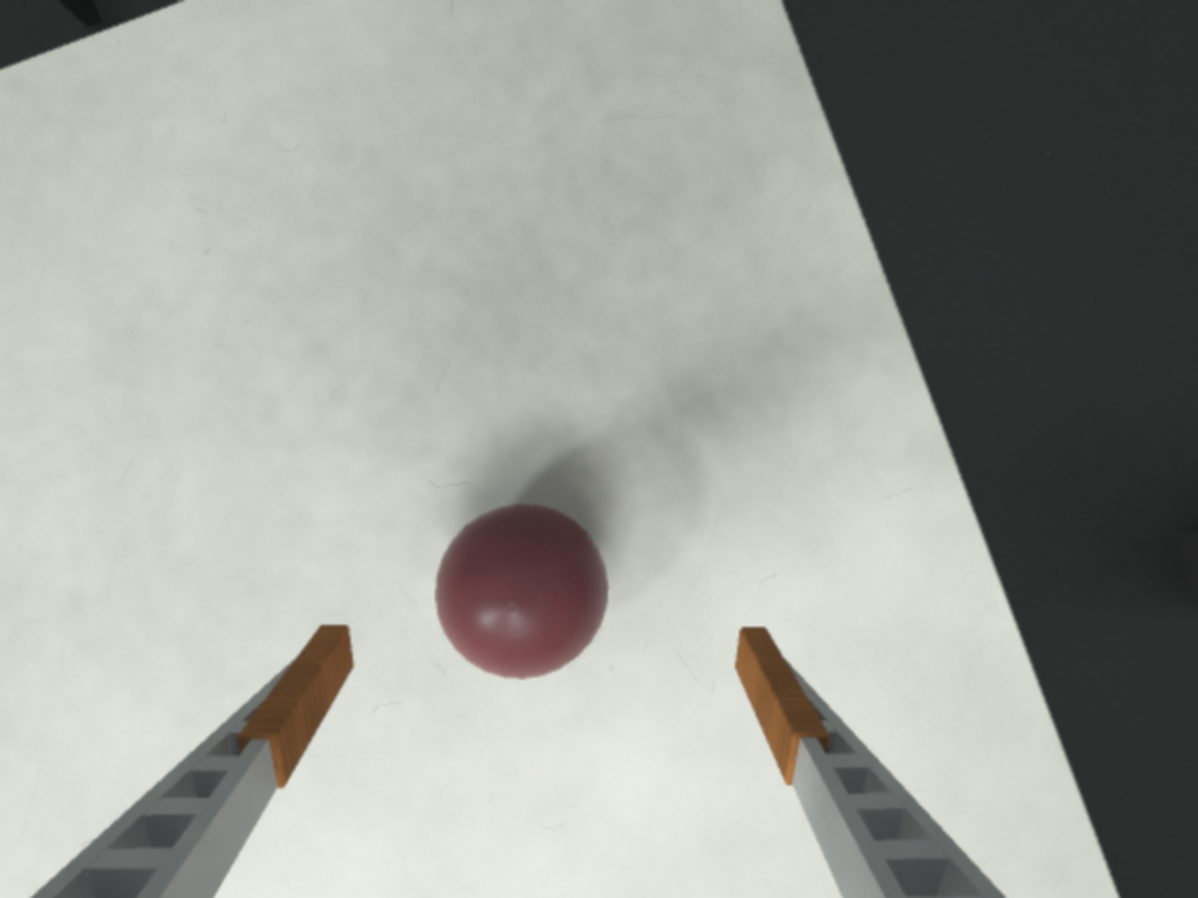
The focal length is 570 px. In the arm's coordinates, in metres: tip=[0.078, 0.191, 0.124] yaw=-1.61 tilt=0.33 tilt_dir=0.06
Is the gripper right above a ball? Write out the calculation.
Ball: at (521, 590)
Where the gripper would land: (552, 624)
Error right in the picture ~ -0.010 m
Error up in the picture ~ 0.012 m
Picture right, in the arm's axes = (cos(yaw), sin(yaw)) = (cos(-1.61), sin(-1.61)) = (-0.039, -0.999)
Picture up, in the arm's axes = (-sin(yaw), cos(yaw)) = (0.999, -0.039)
Move = error right * picture right + error up * picture up = -0.010 * (-0.039, -0.999) + 0.012 * (0.999, -0.039) = (0.012, 0.010) m
Target = tip + move = (0.078, 0.191) + (0.012, 0.010) = (0.090, 0.201) m
Distance to move = sqrt(0.012**2 + 0.010**2) = 0.016 m
Lined up (within 0.02 m)? 0.016 < 0.02, so yes
